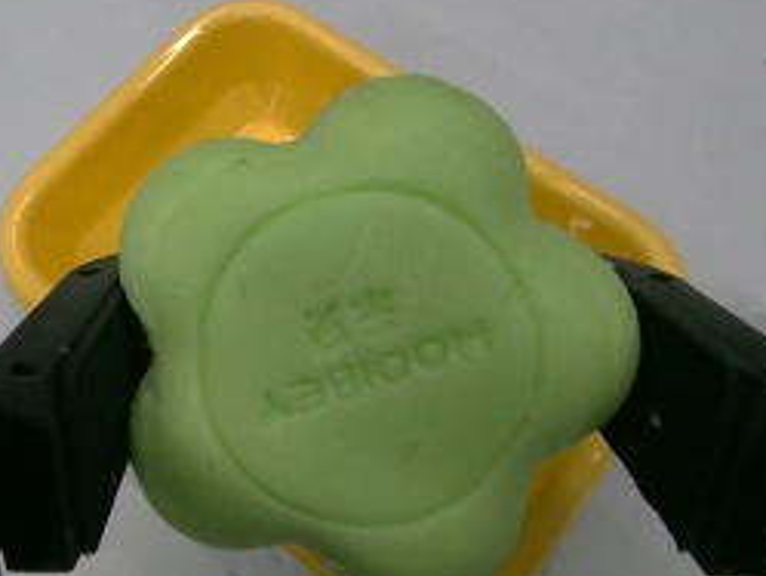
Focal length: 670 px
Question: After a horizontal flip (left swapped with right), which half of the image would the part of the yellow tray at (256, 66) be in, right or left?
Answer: right

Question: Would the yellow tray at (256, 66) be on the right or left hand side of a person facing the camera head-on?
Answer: right

